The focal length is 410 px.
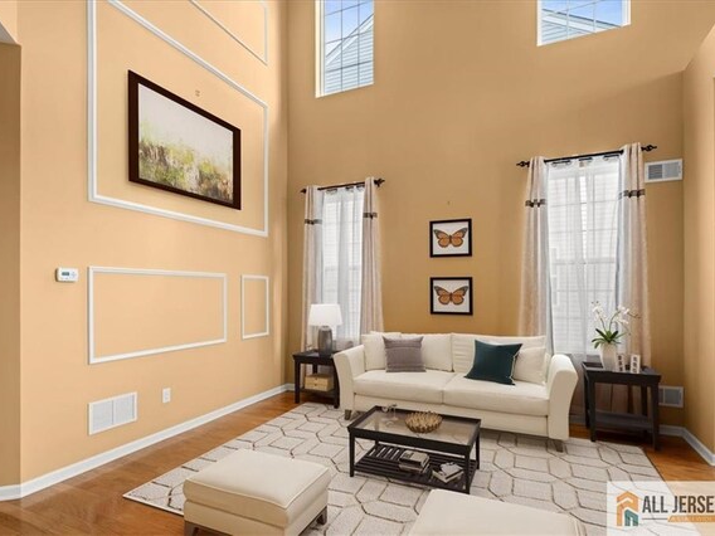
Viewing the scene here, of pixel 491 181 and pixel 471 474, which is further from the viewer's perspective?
pixel 491 181

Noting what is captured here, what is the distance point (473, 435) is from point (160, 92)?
12.8 feet

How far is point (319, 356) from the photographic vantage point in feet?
15.6

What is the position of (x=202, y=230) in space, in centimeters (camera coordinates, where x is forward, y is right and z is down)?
(425, -158, -38)

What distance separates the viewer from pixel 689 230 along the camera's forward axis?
3634 millimetres

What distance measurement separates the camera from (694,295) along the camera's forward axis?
11.6ft

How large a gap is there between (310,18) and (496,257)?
403 cm

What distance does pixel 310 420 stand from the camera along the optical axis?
4197mm

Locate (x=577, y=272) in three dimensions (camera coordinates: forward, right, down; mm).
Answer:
(4112, 2201, 45)

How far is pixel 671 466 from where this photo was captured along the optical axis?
3091mm

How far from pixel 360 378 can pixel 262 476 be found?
2.03 metres

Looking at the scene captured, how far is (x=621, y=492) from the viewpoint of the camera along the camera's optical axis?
2722 millimetres

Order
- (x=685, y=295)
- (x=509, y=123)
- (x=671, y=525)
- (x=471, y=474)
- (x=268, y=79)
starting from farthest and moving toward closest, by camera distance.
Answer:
1. (x=268, y=79)
2. (x=509, y=123)
3. (x=685, y=295)
4. (x=471, y=474)
5. (x=671, y=525)

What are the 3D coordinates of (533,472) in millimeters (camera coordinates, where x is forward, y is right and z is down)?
(3004, 1283, 1495)

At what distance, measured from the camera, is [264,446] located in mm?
3556

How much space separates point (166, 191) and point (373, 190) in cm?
227

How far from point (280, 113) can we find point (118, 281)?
3194 mm

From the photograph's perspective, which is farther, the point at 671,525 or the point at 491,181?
the point at 491,181

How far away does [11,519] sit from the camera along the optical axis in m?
2.49

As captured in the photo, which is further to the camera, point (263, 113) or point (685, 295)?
point (263, 113)

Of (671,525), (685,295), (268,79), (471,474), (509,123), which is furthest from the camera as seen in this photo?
(268,79)

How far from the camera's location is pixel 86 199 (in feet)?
10.4

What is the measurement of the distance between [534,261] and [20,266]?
427 centimetres
